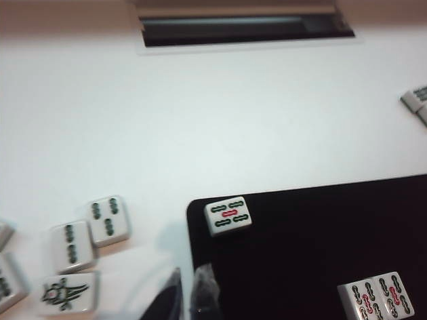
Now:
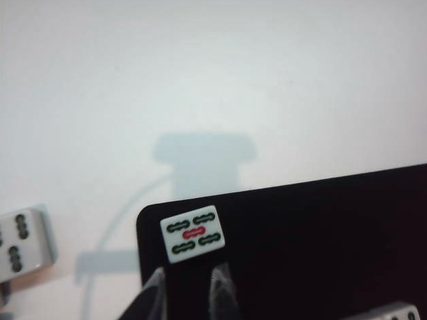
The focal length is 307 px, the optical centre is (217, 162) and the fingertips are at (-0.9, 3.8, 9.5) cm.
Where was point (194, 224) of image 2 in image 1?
[229, 208]
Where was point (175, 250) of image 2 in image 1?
[217, 224]
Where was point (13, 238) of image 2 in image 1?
[108, 213]
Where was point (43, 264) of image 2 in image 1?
[127, 232]
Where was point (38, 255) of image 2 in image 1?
[124, 226]
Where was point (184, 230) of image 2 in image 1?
[222, 211]
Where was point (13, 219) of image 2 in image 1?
[107, 200]
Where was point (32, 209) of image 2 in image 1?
[118, 196]
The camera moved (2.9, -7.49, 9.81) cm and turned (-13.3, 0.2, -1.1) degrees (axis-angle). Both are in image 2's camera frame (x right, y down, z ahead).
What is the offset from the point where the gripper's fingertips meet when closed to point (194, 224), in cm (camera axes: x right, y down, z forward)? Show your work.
In image 1: (229, 208)
Lens distortion: small
Without the rotation = (229, 208) rotated by (13.3, -0.2, 1.1) degrees = (228, 137)
Parallax in y = 137 - 224 = -87 px
Pixels from centre = 137 - 162 = -25 px
Depth = (focal length × move down - pixels from centre × move ahead) / parallax = (307 × (-7.49) - (-25) × 9.81) / (-87) = (-2299.43 - (-245.25)) / (-87) = -2054.18 / (-87) = 23.6 cm
Right of the camera = (x - centre x) × depth / focal length = (194 - 217) × 23.6 / 307 = -1.8 cm
Down from the camera = (y - centre y) × depth / focal length = (224 - 162) × 23.6 / 307 = 4.8 cm
From the fingertips = (right, down, depth) - fingertips = (-1.8, 4.8, 23.6) - (-0.9, 3.8, 9.5) = (-0.9, 1.0, 14.1) cm
Between the fingers? no
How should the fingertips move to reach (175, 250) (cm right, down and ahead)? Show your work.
In image 1: (217, 224)
Lens distortion: small
Without the rotation = (217, 224) rotated by (13.3, -0.2, 1.1) degrees = (215, 152)
Parallax in y = 152 - 250 = -98 px
Pixels from centre = 152 - 162 = -10 px
Depth = (focal length × move down - pixels from centre × move ahead) / parallax = (307 × (-7.49) - (-10) × 9.81) / (-98) = (-2299.43 - (-98.1)) / (-98) = -2201.33 / (-98) = 22.5 cm
Right of the camera = (x - centre x) × depth / focal length = (175 - 217) × 22.5 / 307 = -3.1 cm
Down from the camera = (y - centre y) × depth / focal length = (250 - 162) × 22.5 / 307 = 6.4 cm
From the fingertips = (right, down, depth) - fingertips = (-3.1, 6.4, 22.5) - (-0.9, 3.8, 9.5) = (-2.2, 2.6, 13.0) cm
Between the fingers? no
